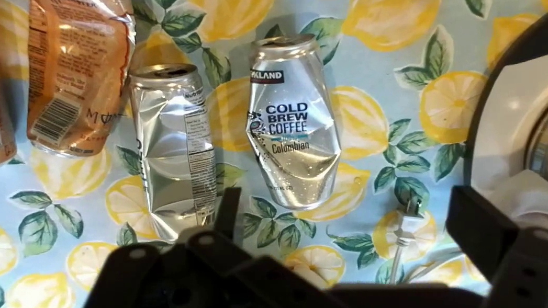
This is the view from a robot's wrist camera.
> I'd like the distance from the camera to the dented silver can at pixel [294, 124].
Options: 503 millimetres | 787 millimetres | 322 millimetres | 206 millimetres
322 millimetres
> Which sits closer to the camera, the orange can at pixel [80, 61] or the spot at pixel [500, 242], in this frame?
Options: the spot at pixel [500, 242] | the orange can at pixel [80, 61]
the spot at pixel [500, 242]
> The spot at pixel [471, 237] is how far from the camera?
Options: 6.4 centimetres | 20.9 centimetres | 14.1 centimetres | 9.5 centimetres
14.1 centimetres
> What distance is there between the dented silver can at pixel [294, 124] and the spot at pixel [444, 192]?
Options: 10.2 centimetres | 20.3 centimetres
20.3 centimetres
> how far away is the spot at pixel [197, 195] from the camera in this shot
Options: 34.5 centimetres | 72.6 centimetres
34.5 centimetres
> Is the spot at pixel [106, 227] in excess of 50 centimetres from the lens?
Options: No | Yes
No
